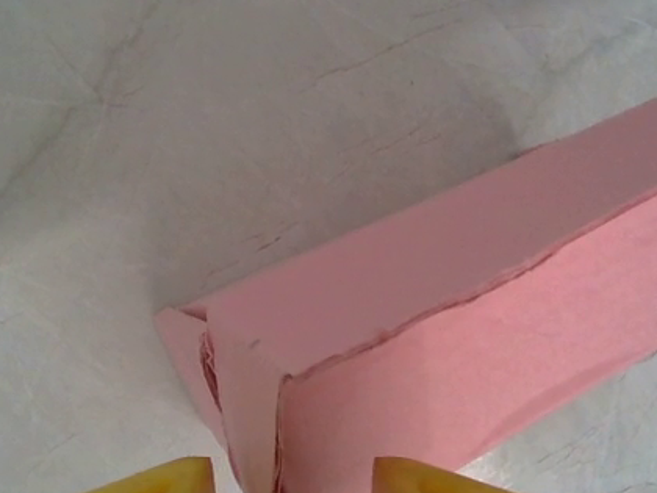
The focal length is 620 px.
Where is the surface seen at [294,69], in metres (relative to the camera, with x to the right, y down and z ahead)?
(-0.012, -0.062, 0.215)

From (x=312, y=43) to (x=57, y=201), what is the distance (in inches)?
4.03

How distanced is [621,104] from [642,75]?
0.057 feet

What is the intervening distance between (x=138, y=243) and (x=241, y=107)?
0.058 m

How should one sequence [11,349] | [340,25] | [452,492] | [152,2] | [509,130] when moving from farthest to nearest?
[509,130], [340,25], [152,2], [11,349], [452,492]

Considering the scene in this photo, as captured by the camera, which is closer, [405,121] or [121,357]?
[121,357]

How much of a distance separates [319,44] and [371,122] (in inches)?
1.30

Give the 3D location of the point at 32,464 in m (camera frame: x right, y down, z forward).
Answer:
(-0.090, 0.066, 0.179)

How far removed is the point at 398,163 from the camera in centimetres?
22.7

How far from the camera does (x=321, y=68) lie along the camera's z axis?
8.61 inches

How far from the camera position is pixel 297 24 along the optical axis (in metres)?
0.216

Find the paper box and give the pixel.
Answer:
(501, 305)

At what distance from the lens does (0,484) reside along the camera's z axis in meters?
0.176

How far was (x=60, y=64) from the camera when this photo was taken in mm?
188

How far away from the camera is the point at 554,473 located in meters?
0.245

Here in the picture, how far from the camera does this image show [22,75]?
7.23 inches

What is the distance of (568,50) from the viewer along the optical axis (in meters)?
0.257
